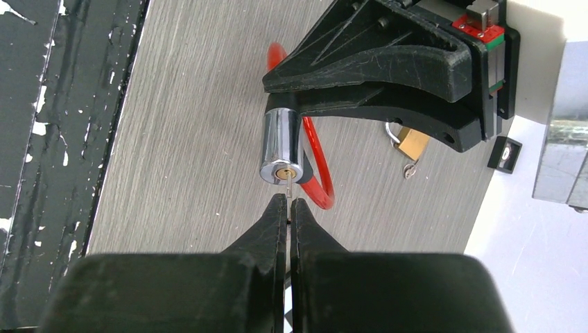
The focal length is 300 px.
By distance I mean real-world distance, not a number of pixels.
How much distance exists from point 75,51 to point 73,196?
0.140m

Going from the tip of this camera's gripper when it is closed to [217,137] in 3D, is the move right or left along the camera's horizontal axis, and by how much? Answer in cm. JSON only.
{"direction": "left", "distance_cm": 8.9}

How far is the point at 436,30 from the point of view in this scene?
12.2 cm

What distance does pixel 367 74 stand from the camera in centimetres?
15.3

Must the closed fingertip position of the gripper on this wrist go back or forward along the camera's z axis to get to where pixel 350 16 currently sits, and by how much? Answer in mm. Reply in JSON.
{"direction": "forward", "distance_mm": 31}

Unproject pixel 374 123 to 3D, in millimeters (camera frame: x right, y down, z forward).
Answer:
(121, -68, 461)

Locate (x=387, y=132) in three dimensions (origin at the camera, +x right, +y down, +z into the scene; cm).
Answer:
(14.5, -5.5, 47.7)

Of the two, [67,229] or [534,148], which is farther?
[534,148]

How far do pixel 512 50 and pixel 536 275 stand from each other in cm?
65.0

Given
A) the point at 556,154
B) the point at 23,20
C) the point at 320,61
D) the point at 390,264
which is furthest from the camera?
the point at 23,20

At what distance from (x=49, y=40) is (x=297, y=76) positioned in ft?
0.791

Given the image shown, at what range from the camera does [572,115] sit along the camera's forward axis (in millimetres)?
85

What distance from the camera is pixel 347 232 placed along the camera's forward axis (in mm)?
486

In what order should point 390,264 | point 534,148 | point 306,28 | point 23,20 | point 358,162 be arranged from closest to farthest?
point 390,264 → point 23,20 → point 306,28 → point 358,162 → point 534,148

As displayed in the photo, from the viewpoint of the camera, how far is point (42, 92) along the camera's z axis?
0.882ft

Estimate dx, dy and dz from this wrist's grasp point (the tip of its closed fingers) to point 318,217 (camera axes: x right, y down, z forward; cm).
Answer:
(3.7, 5.8, 30.2)

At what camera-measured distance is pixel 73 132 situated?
0.942 feet

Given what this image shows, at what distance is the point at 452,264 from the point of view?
34mm

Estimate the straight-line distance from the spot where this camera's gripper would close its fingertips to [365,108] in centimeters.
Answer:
7.3

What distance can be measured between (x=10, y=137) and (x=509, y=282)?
81.8cm

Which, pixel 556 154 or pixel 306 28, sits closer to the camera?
pixel 556 154

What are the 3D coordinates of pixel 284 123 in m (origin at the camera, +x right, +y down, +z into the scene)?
(-0.006, -0.025, 0.171)

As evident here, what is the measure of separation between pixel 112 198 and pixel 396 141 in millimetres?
399

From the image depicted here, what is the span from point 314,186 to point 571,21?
154 millimetres

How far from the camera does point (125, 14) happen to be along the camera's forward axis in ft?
0.934

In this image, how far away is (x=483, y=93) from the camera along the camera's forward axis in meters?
0.126

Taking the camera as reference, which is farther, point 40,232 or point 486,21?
point 40,232
